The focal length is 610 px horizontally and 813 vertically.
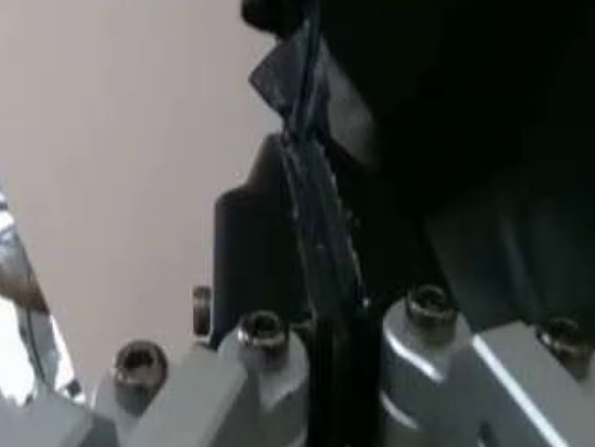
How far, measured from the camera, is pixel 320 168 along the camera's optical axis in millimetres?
130

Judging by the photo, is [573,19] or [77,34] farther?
[77,34]

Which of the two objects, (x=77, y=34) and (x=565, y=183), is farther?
(x=77, y=34)

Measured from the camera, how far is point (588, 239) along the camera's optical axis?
9.32 inches

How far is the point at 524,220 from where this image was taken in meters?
0.24

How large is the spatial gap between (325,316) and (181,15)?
351 millimetres

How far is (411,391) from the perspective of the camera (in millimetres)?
92

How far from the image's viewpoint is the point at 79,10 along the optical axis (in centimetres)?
48.2

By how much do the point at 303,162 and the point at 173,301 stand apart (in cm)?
38.9

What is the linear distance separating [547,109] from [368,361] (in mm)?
161

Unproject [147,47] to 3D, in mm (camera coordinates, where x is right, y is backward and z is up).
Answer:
(-113, -447, 99)

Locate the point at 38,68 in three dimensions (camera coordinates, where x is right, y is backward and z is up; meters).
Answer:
(-0.240, -0.538, 0.107)

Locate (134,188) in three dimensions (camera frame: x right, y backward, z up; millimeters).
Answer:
(-136, -498, 22)

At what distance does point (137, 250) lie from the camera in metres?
0.52

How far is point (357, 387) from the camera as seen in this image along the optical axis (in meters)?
0.10

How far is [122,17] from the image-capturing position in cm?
45.6

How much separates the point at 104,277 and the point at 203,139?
184 millimetres

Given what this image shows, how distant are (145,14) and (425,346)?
392mm

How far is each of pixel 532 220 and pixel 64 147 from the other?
43.1cm

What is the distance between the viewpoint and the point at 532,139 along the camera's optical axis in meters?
0.24
